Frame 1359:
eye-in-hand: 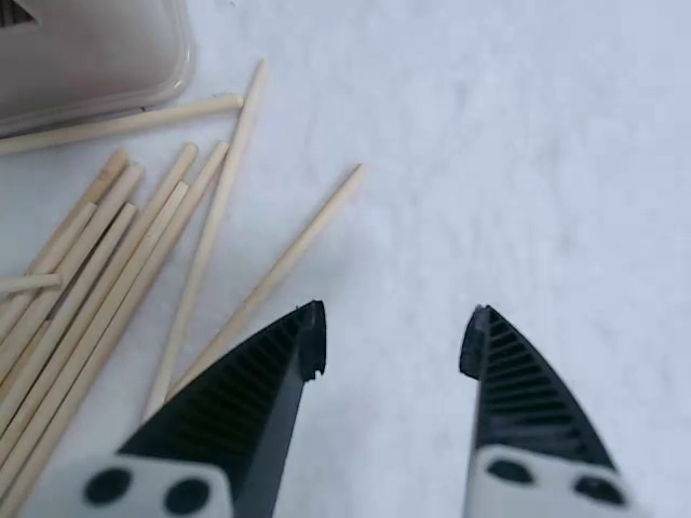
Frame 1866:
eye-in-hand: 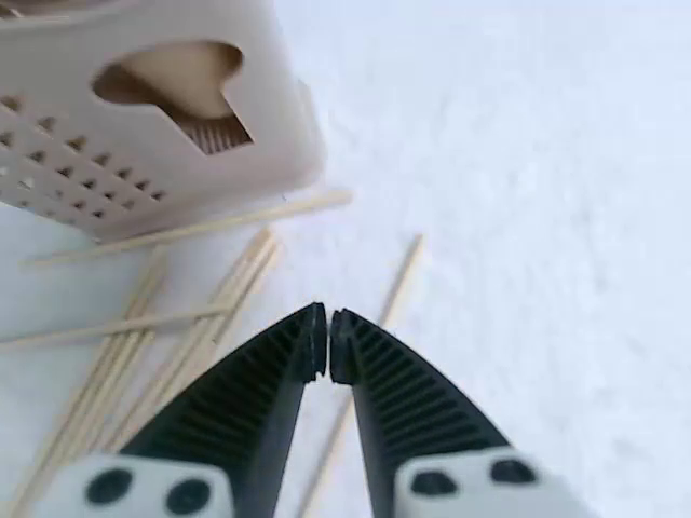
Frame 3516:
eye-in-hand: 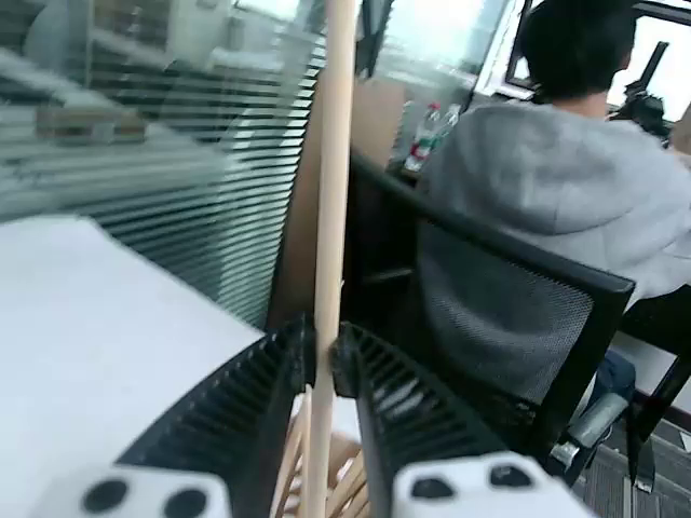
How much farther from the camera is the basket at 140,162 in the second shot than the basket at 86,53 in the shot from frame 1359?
5.1 cm

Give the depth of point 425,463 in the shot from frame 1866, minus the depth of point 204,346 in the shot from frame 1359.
-11.2 cm

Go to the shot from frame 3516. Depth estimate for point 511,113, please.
78.6 cm

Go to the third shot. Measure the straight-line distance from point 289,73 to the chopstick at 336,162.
101.1 cm

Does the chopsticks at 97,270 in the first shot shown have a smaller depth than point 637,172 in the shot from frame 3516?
Yep

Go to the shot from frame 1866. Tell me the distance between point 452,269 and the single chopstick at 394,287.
3.3 cm

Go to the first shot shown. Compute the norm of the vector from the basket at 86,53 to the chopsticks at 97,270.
7.9 cm

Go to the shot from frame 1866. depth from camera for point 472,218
27.4 cm

